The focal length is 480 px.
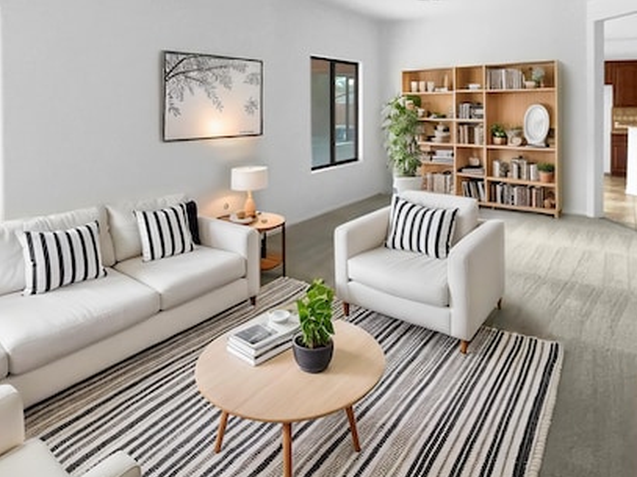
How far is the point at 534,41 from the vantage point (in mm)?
5654

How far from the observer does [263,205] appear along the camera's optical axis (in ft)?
17.7

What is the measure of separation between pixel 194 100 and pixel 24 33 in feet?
4.55

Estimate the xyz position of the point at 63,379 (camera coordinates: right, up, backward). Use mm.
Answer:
(-1273, -695, -2693)

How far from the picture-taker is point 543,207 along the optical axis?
584 centimetres

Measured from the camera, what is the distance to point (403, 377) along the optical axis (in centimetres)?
266

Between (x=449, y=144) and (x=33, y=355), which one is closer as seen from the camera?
(x=33, y=355)

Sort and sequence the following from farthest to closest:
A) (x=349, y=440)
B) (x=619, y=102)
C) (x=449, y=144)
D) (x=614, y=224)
(x=619, y=102) → (x=449, y=144) → (x=614, y=224) → (x=349, y=440)

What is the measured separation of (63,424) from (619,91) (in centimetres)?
1036

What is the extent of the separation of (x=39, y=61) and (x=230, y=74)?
5.53ft

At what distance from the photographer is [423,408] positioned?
2.39 metres

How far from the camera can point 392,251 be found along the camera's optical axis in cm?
344

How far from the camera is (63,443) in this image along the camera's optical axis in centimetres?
238

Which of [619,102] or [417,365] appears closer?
[417,365]

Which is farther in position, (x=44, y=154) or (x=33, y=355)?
(x=44, y=154)

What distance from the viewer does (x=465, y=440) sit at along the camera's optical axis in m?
2.16

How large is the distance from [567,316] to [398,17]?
5094mm

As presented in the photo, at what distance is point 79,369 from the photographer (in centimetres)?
274

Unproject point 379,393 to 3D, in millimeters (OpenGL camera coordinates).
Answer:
(329, -787, -2542)

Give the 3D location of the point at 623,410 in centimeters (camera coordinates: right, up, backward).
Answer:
(147, -82, -224)

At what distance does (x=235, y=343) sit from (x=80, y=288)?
1237mm

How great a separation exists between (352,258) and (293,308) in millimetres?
599

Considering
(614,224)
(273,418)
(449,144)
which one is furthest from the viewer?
(449,144)
